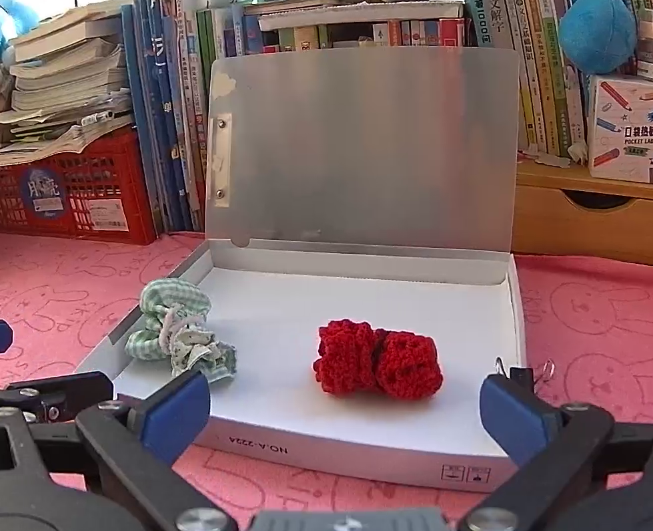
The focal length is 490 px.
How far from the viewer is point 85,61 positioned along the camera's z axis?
48.4cm

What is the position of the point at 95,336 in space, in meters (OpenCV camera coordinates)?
(-0.210, 0.064, 0.416)

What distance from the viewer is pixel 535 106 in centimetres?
46.2

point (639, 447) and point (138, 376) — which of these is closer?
point (639, 447)

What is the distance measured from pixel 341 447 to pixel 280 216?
11.50 inches

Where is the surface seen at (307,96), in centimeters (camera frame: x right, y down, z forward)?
(-2.0, -16.4, 46.6)

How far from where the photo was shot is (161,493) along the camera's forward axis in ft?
0.208

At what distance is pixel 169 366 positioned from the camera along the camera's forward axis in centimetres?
36.2

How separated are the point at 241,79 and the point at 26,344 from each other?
341mm

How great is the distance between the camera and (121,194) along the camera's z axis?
559mm

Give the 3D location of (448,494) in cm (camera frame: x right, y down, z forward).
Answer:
(6.8, 13.0, 25.5)

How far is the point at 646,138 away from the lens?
37.9 centimetres

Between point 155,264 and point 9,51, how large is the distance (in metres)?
0.381

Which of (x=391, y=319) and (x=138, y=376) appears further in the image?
(x=391, y=319)

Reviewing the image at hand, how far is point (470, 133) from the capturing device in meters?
0.417

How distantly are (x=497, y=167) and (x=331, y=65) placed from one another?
18.3cm

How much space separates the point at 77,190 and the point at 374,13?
42.4 cm

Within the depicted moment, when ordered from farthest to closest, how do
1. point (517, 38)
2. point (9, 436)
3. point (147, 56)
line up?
point (147, 56) → point (517, 38) → point (9, 436)

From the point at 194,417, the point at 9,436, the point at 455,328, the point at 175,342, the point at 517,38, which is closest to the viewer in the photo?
the point at 9,436

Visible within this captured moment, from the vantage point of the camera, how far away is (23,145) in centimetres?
52.0

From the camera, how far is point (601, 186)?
1.349 feet

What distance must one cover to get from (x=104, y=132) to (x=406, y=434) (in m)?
0.420

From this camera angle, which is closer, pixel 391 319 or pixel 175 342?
pixel 175 342
